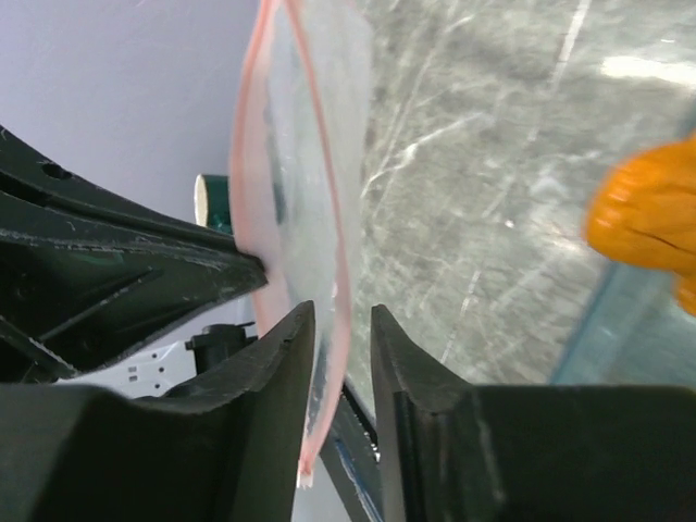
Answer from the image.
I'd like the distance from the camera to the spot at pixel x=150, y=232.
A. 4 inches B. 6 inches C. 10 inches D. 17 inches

B

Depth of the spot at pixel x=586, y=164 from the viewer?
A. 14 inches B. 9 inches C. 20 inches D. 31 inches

B

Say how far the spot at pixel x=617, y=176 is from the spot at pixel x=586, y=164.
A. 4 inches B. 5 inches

B

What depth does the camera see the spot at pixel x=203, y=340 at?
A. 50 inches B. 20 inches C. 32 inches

B

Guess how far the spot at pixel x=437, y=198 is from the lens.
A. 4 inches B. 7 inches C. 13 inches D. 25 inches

C

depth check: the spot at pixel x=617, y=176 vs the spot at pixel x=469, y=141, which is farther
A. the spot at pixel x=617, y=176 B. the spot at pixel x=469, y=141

B

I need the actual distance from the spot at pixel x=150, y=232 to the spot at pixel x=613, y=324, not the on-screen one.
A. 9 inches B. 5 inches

A

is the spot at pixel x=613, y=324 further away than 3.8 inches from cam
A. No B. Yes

B

